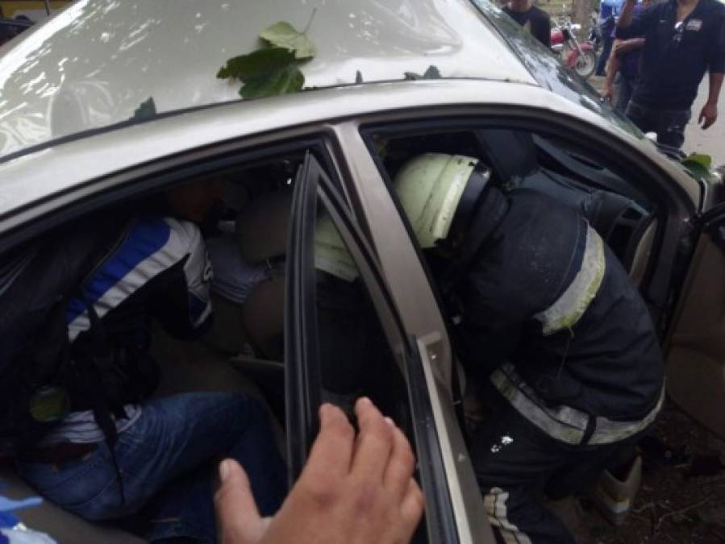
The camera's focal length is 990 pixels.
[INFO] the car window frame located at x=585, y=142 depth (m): 2.85
